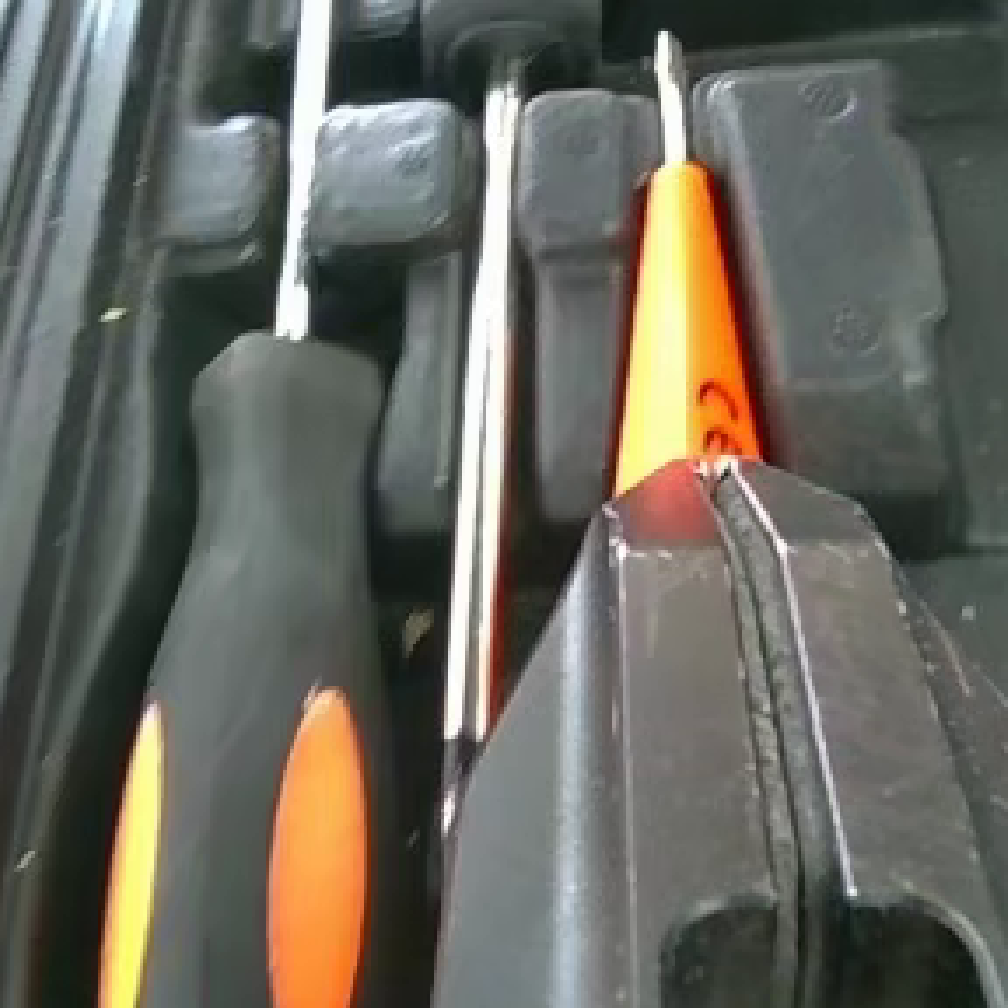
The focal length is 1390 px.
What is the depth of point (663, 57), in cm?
15.6
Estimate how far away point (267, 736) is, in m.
0.11
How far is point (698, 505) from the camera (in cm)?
9.3
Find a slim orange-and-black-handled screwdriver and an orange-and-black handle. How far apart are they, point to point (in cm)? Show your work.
Slim orange-and-black-handled screwdriver: at (691, 407), depth ≈ 11.8 cm
Orange-and-black handle: at (257, 855), depth ≈ 10.5 cm
Difference in the image plane ≈ 4.8 cm
Depth difference = 11.8 − 10.5 = 1.3 cm
Distance = √(difference in the image plane² + depth difference²) = √(4.8² + 1.3²) = 5.0 cm
